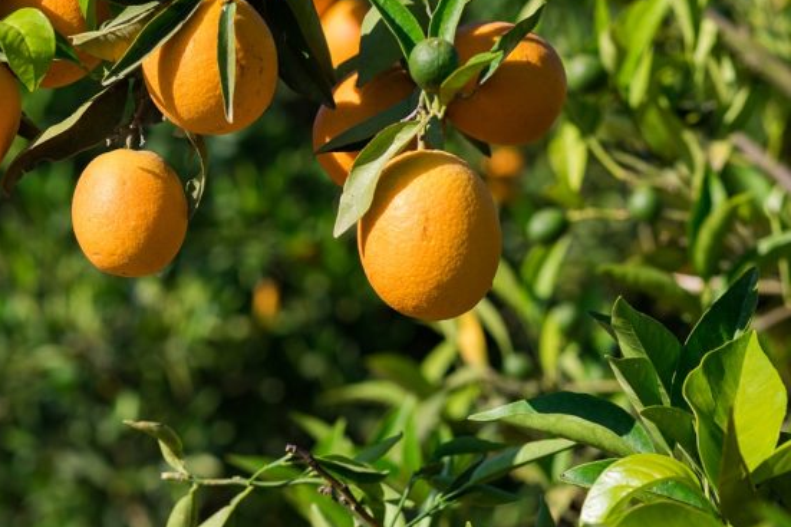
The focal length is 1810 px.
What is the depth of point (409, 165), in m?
0.908
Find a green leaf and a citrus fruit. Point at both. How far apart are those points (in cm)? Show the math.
Green leaf: pixel (576, 421), depth ≈ 90.4 cm
Citrus fruit: pixel (429, 236), depth ≈ 89.6 cm
Offset in the image plane ≈ 11.9 cm
Depth offset = 90.4 − 89.6 = 0.8 cm
Straight-line distance = √(offset in the image plane² + depth offset²) = √(11.9² + 0.8²) = 11.9 cm
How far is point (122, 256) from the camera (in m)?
0.965
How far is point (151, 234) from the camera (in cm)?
96.6
